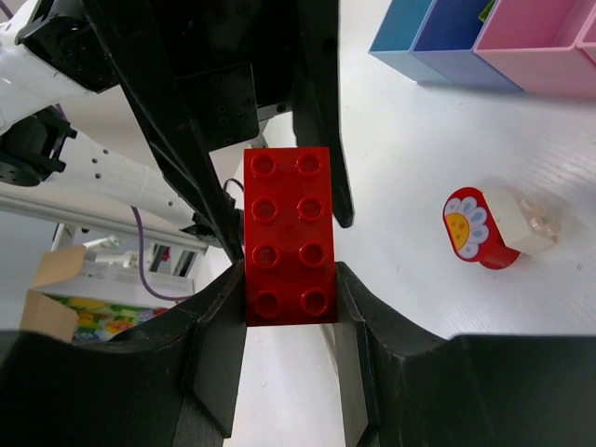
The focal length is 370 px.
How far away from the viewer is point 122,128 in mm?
752

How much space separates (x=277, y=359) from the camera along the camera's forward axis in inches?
20.33

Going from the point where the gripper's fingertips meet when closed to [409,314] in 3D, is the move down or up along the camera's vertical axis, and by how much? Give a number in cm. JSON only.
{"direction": "down", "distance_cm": 6.9}

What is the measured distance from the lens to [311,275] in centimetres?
12.6

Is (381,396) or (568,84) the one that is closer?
(381,396)

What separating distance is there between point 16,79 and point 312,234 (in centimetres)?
29.2

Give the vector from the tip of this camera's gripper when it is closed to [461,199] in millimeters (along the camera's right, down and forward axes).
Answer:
(129, -36, 141)

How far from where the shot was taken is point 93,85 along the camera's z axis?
26.6 centimetres

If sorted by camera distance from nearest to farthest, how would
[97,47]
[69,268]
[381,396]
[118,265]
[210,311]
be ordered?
[381,396]
[210,311]
[97,47]
[69,268]
[118,265]

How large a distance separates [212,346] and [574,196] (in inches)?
10.47

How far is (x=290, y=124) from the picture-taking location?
711mm

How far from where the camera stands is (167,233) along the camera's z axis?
2.724ft

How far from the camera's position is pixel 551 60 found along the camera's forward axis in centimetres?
22.3

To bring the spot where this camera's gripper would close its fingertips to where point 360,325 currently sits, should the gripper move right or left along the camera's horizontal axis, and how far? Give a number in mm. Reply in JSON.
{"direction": "right", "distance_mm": 18}

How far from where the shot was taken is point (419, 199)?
371 millimetres

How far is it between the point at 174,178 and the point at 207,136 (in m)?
0.029

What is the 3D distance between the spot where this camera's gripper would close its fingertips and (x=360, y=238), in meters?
0.295

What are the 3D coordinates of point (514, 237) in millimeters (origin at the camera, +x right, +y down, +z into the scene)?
(141, 11, 245)

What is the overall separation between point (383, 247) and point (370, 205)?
6.1cm

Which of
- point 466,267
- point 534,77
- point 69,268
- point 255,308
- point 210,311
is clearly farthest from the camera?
point 69,268

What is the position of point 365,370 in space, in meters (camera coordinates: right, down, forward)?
(0.010, 0.026, 0.064)

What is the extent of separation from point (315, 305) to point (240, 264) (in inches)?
1.24

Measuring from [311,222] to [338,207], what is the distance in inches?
1.99

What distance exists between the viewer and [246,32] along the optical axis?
16.5 centimetres

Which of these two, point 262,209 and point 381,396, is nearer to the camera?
point 381,396

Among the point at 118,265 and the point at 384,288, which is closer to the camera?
the point at 384,288

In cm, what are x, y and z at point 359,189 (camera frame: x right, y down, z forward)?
(6.8, -4.0, 46.3)
